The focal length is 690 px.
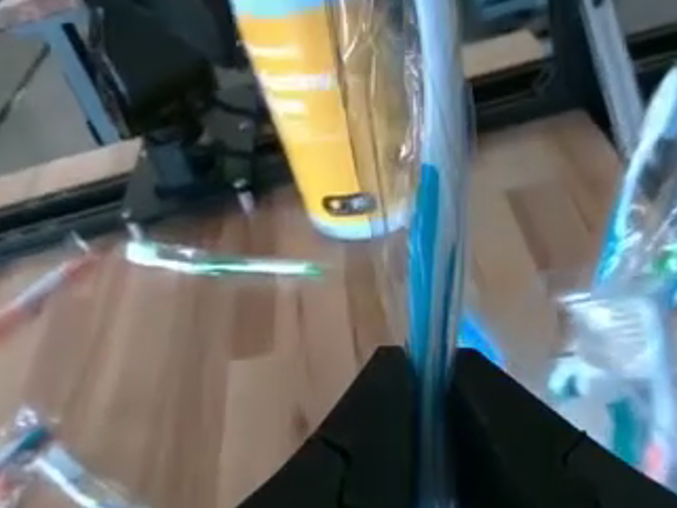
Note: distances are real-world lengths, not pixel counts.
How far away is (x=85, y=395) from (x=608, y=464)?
48.5 cm

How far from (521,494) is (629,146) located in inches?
20.22

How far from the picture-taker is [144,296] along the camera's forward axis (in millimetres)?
569

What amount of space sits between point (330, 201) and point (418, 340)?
432mm

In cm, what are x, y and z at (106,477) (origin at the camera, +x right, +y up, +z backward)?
(-14.6, -14.2, -43.1)

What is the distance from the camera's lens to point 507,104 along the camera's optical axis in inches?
24.15

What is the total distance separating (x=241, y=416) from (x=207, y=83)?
30.8 cm

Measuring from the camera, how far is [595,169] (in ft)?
1.743

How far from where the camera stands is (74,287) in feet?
1.988

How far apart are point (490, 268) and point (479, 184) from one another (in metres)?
0.104

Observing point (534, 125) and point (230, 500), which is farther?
point (534, 125)

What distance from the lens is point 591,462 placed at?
6.7 centimetres

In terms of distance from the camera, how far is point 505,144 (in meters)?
0.592

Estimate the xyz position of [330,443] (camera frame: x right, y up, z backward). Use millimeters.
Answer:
(-1, -21, -74)

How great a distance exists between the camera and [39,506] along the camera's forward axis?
1.399 ft

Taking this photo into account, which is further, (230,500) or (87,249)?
(87,249)

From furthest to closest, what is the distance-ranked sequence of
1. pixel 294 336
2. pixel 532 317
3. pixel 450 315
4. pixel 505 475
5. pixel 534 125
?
pixel 534 125, pixel 294 336, pixel 532 317, pixel 450 315, pixel 505 475

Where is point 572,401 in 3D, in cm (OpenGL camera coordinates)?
(10.3, -6.5, -29.4)

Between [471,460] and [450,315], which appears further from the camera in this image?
[450,315]

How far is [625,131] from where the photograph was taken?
524 millimetres

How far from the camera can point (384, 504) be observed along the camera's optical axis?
61mm

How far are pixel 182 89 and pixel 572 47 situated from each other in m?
0.329

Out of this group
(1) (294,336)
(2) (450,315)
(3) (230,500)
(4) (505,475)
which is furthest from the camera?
(1) (294,336)
